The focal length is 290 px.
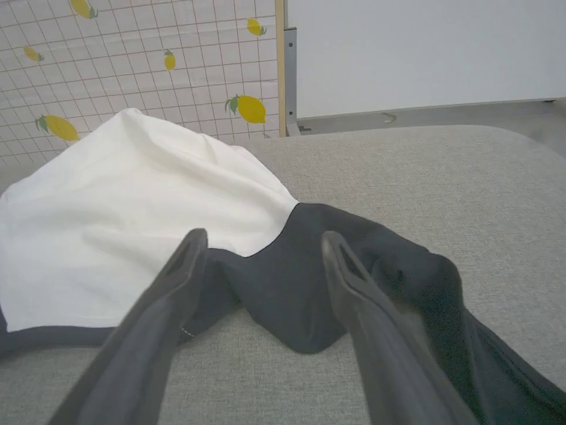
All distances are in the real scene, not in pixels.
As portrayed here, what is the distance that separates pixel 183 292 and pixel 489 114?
1.474 metres

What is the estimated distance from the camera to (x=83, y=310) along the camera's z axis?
197 millimetres

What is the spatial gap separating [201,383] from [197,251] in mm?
123

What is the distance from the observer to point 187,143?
0.286 meters

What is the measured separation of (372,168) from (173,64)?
0.681 meters

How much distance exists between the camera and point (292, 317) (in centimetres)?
19.3

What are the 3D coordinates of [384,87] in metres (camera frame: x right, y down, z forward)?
(0.353, -0.439, 1.056)

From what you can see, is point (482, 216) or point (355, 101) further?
point (355, 101)

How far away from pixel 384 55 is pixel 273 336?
1.050 m

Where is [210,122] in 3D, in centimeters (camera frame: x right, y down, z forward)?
(-22.4, -27.9, 88.2)

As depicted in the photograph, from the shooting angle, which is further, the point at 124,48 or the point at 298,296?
the point at 124,48

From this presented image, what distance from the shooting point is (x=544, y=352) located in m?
0.184

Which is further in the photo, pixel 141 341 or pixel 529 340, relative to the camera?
pixel 529 340

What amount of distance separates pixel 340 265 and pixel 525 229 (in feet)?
0.848

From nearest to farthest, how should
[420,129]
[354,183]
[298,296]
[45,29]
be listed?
[298,296], [354,183], [420,129], [45,29]

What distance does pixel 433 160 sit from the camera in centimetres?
34.9

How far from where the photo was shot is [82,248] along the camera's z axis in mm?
233

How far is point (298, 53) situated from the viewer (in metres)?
0.945

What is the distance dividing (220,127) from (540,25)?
1088 millimetres

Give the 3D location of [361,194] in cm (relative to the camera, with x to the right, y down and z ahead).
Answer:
(7.7, -1.8, 29.7)

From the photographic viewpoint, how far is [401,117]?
46.33 inches

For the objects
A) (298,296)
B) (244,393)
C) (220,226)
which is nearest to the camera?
(244,393)

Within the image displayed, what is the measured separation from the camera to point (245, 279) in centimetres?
20.1
